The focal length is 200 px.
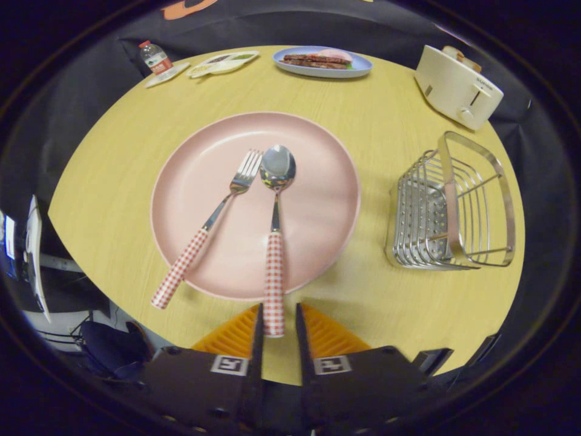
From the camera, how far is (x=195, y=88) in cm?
27.1

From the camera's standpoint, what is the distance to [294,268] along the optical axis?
15.0cm

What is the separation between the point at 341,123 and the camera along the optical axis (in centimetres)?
21.0

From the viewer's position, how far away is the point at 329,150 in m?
0.18

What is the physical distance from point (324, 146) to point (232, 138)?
10.3 centimetres

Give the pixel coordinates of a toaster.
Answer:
(457, 88)

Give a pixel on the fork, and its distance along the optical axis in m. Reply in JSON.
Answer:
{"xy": [209, 227], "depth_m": 0.158}

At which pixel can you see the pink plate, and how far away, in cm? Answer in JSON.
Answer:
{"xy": [318, 212], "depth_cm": 16.4}

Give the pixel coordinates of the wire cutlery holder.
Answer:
[451, 206]

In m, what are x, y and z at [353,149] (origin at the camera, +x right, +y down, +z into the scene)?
(0.069, -0.086, 0.194)

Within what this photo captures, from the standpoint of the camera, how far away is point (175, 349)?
5.8cm

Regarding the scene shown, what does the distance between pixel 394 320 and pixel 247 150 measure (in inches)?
9.36

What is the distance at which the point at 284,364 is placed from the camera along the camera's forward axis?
12.3 centimetres

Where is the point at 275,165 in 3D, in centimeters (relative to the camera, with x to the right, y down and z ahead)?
(-1.4, -5.6, 17.5)

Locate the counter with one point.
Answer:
[106,200]

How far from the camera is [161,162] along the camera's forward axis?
0.655 ft

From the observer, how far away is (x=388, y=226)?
6.50 inches

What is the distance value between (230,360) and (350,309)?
4.36 inches

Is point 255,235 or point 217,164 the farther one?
point 217,164

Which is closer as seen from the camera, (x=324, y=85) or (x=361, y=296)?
(x=361, y=296)

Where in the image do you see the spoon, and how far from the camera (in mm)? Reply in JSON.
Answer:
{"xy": [275, 242], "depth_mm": 152}

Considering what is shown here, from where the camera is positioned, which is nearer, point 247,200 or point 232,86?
point 247,200
